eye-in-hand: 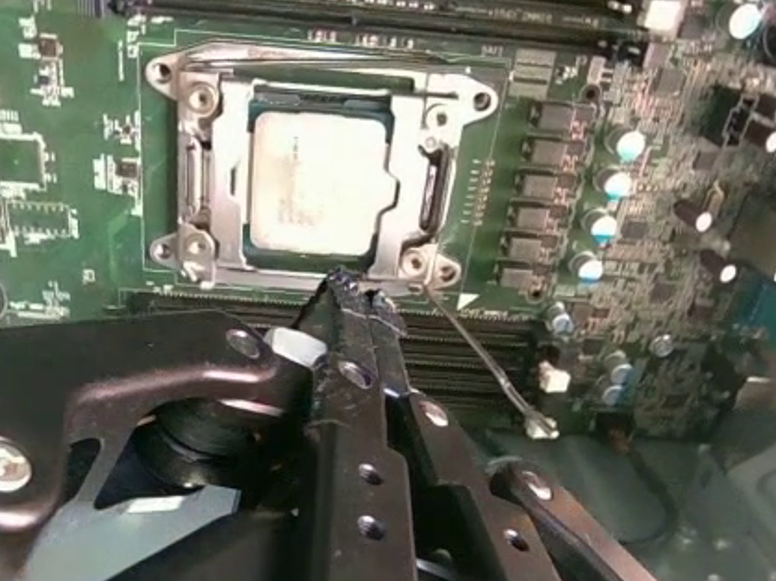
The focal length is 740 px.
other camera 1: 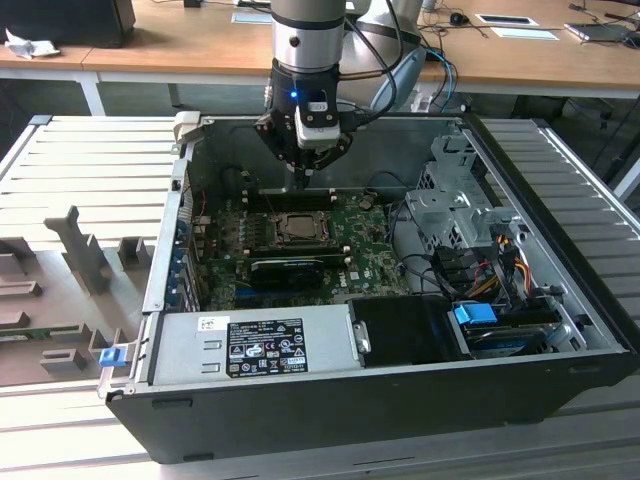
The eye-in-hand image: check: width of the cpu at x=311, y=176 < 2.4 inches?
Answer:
Yes
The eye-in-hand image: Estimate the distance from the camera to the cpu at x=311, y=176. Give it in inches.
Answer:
About 9 inches.
